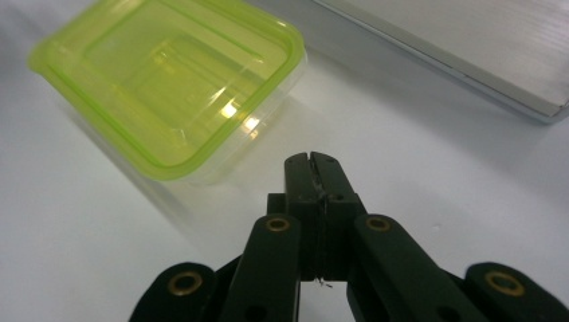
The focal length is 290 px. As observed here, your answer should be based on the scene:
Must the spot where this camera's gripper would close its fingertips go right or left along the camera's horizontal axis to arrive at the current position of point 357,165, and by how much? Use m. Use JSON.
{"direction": "right", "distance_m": 0.036}

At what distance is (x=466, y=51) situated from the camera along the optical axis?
182mm

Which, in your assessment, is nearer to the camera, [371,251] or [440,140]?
[371,251]

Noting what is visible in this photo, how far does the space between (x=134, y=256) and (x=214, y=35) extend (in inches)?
6.58

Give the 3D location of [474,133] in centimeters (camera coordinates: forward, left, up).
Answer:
(17.4, -11.4, 1.6)

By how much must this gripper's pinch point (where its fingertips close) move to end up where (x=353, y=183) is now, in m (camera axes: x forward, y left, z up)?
(0.060, -0.032, -0.007)

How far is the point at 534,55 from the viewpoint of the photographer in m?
0.174

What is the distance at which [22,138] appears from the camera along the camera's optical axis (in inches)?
8.65

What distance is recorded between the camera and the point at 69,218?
0.188 meters

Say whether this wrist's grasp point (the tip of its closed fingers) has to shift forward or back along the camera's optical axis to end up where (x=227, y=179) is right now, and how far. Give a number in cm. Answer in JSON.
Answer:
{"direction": "forward", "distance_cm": 7.3}

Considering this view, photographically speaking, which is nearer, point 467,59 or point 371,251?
point 371,251

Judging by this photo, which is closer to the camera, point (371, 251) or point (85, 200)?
point (371, 251)

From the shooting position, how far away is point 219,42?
0.224 meters

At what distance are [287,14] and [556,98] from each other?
0.188 metres

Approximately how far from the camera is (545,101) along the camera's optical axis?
162mm

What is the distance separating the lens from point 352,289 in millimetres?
72

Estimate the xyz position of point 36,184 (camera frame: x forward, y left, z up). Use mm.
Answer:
(201, 172, -17)

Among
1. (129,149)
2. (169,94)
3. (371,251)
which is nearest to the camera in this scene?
(371,251)

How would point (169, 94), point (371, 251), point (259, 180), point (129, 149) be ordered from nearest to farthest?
point (371, 251) < point (129, 149) < point (259, 180) < point (169, 94)

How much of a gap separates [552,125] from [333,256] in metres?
0.177

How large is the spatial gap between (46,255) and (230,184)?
12.1cm

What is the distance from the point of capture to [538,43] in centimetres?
17.8

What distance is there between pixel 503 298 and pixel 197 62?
223 millimetres

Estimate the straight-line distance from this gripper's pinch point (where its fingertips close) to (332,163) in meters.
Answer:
0.016

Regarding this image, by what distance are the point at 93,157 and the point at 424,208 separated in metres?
0.219

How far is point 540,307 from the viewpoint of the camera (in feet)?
0.161

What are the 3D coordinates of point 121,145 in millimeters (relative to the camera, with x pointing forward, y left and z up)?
(155, 87, 8)
